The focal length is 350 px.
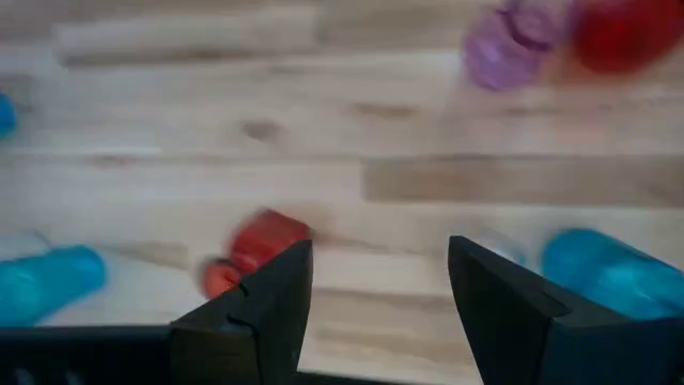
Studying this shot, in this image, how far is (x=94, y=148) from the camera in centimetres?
37.3

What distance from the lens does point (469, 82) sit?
293 millimetres

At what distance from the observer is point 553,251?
292 mm

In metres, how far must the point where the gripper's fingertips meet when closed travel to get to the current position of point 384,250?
0.225

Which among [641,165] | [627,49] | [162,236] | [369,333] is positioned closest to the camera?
[627,49]

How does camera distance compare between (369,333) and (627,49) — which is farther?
(369,333)

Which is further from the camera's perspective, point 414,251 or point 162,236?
point 162,236

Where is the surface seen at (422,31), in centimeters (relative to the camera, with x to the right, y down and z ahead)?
(6.3, -13.8, 29.3)

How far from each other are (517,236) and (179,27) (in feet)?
1.227

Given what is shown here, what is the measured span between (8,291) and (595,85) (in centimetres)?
53.9

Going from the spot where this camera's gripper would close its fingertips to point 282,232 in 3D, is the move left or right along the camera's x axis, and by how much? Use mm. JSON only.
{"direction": "left", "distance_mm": 69}

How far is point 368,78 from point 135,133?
0.250 meters

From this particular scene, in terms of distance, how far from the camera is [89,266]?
14.83 inches

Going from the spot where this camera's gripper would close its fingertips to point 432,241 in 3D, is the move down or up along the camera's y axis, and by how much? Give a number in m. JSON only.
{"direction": "down", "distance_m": 0.026}

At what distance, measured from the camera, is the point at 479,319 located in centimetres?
8.5

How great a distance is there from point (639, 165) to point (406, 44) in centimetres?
21.5

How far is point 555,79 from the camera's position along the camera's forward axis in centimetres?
28.0

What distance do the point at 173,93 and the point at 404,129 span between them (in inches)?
9.17

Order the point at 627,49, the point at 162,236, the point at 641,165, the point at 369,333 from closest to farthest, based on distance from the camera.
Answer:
the point at 627,49 < the point at 641,165 < the point at 369,333 < the point at 162,236

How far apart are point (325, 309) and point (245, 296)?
0.300 meters

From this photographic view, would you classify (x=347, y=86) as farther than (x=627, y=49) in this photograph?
Yes

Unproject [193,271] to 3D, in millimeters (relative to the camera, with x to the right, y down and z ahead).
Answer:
(-168, 84, 373)

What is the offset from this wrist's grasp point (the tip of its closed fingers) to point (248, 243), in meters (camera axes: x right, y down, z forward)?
(-0.091, 0.021, 0.168)

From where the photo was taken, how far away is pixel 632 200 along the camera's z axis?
0.284 metres

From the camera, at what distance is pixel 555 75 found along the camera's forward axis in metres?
0.280

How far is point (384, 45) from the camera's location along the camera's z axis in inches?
11.85

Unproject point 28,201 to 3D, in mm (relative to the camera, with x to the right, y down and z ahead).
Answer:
(-377, 10, 402)
